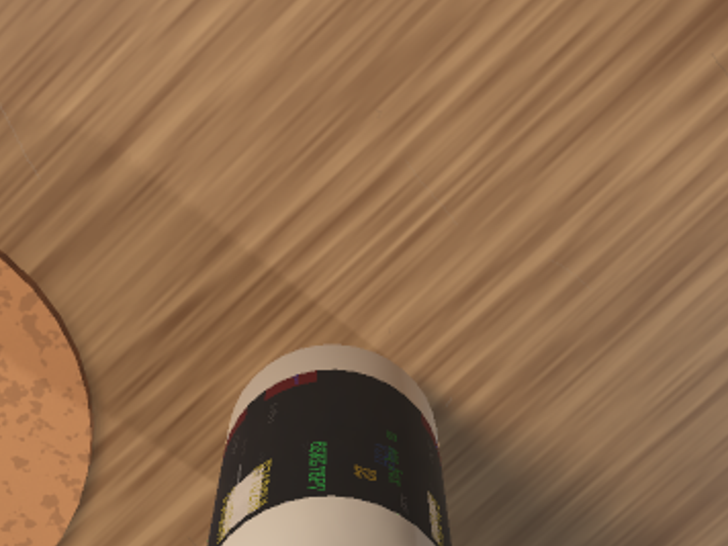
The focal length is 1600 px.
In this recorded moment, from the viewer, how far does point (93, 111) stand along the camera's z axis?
33.2 centimetres

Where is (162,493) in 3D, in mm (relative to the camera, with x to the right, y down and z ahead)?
(-45, 49, 359)

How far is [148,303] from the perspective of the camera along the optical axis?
1.132 feet

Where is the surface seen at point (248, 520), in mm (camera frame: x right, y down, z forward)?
(-20, 43, 279)

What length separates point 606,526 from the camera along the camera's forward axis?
14.27 inches

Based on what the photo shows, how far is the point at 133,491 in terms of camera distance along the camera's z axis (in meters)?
0.359

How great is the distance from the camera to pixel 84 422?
349mm

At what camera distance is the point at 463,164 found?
1.102ft

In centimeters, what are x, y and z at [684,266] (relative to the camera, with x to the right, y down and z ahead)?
(6.9, -0.1, 34.3)

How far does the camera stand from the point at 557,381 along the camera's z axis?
13.84 inches

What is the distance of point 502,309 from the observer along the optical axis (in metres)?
0.346

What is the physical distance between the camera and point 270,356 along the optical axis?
0.349 meters
